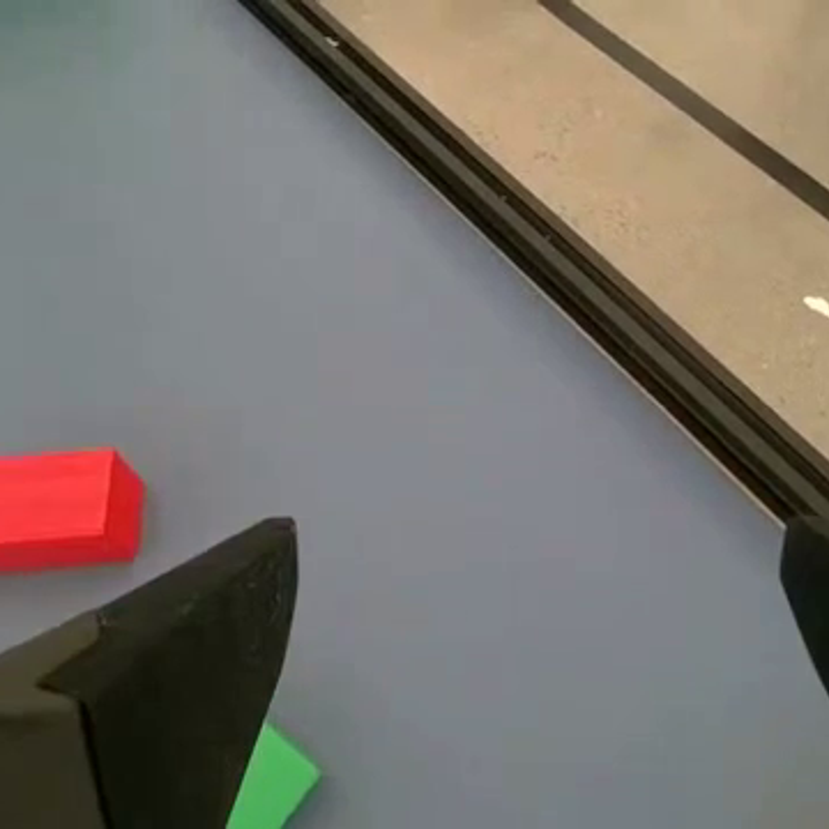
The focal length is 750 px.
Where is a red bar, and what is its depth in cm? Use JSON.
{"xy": [21, 507], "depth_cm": 22.9}
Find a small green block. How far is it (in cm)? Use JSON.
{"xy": [275, 779], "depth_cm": 20.8}
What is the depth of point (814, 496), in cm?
26.3
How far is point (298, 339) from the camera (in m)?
0.30
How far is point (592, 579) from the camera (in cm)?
25.8
